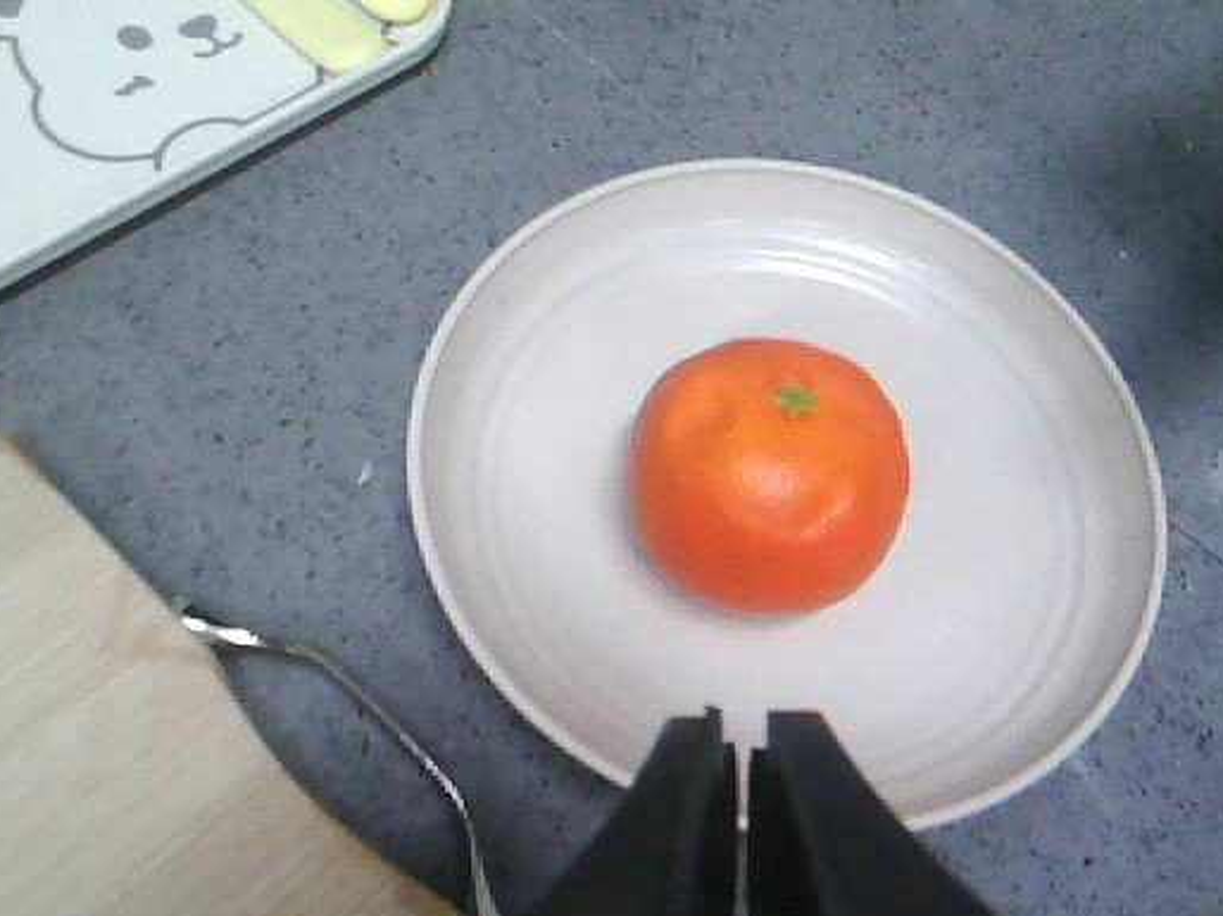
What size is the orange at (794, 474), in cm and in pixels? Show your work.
Actual size ≈ 6.7 cm
Edges: (629, 474), (907, 474)
Size in pixels = 907 - 629 = 278 px
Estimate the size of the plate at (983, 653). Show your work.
Actual size ≈ 19.9 cm
Edges: (411, 428), (1164, 541)
Size in pixels = √((1164 - 411)² + (541 - 428)²) = 761 px
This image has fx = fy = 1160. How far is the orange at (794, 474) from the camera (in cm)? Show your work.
Distance from the camera = focal length × actual size / size in pixels = 1160 × 6.7 / 278 = 28.0 cm
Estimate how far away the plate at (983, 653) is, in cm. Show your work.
Distance from the camera = focal length × actual size / size in pixels = 1160 × 19.9 / 761 = 30.3 cm
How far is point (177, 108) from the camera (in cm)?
34.2
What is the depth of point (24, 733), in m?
0.248
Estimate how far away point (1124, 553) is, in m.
0.321
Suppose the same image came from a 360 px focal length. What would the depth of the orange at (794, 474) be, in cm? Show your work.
Distance from the camera = focal length × actual size / size in pixels = 360 × 6.7 / 278 = 8.7 cm
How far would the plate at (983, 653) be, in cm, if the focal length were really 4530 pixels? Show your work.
Distance from the camera = focal length × actual size / size in pixels = 4530 × 19.9 / 761 = 118.5 cm
